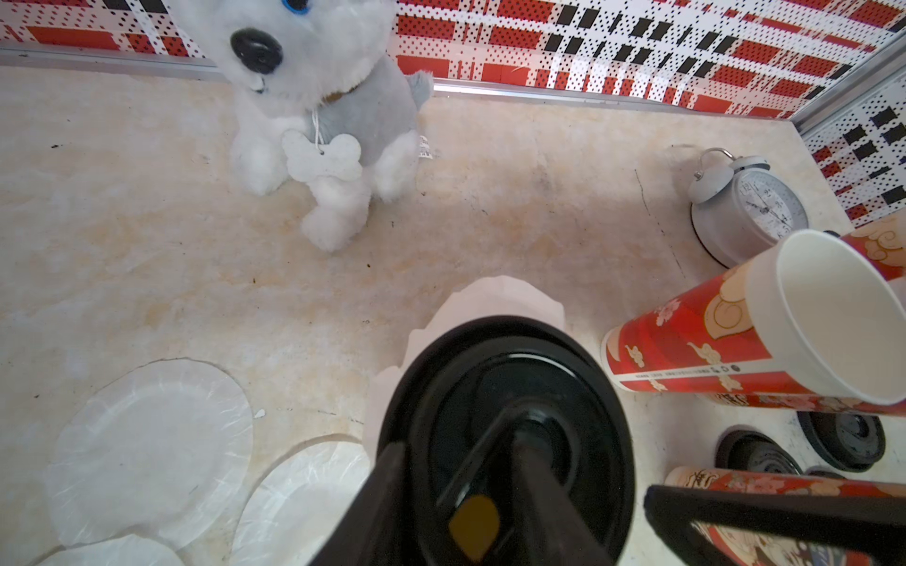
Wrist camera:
Input: Would pushing the black lid at (564, 372) away from the grey alarm clock at (750, 210) send it rightward in this image?
Output: no
Input: Which side of the grey alarm clock at (750, 210), left or right in the camera view, faces away from the black lid at (564, 372)?
Output: right
Input: If the rule is 'grab the black lid at (564, 372) unless it is closer to the camera than the grey alarm clock at (750, 210)', should the black lid at (564, 372) be grabbed?
Output: no
